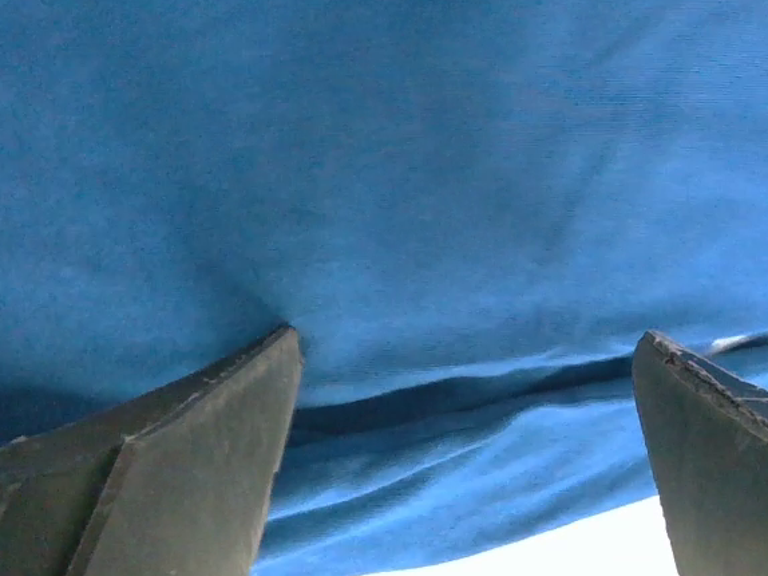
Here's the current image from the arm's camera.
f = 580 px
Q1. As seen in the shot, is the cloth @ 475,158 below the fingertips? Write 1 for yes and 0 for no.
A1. 0

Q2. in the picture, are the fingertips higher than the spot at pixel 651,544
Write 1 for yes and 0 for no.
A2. 1

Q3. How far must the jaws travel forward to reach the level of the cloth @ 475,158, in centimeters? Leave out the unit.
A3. 2.8

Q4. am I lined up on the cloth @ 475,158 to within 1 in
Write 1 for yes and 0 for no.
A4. 0

